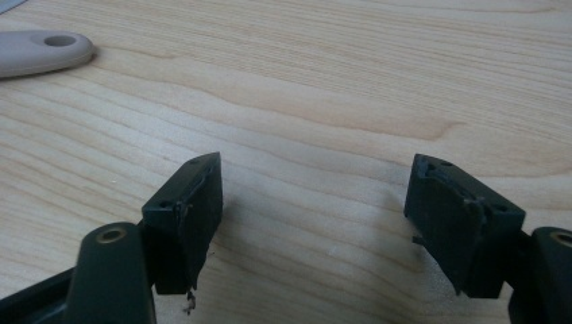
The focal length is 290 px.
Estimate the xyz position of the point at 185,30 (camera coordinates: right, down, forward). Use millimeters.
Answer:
(-53, -69, 154)

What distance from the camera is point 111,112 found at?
0.129 meters

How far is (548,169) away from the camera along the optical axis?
0.380ft

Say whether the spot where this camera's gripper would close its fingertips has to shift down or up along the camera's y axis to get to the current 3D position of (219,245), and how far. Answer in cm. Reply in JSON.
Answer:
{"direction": "down", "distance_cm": 2.3}

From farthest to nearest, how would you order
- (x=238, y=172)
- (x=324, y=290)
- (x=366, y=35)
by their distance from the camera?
(x=366, y=35), (x=238, y=172), (x=324, y=290)

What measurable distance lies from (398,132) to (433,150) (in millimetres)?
16

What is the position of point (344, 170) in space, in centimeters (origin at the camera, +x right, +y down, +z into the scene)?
(2.3, 0.4, 11.6)

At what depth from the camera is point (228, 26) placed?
0.511 ft

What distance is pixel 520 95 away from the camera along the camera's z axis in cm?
13.4

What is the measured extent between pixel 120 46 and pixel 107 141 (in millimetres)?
57

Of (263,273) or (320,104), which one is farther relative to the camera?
(320,104)

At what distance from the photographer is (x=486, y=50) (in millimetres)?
147

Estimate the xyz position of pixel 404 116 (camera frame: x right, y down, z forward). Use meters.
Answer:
(0.052, -0.020, 0.128)

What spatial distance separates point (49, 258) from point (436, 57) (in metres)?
0.184

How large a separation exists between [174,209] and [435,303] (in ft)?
0.281

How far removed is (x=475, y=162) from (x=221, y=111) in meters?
0.108

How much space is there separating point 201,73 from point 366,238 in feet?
0.341

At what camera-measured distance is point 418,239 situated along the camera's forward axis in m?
0.102

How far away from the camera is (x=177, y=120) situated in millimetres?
127

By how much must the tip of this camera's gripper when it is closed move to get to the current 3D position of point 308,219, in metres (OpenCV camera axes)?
(-0.001, 0.014, -0.006)

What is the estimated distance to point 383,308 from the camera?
0.093 m

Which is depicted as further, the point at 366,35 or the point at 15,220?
the point at 366,35

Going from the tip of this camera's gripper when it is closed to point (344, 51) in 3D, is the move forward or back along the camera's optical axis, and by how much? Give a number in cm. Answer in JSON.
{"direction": "forward", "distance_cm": 3.4}

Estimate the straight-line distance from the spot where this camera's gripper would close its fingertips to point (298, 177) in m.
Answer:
0.004

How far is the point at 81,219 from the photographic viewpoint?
107 mm

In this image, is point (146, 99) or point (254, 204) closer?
point (254, 204)

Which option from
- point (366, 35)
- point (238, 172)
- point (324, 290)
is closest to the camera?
point (324, 290)
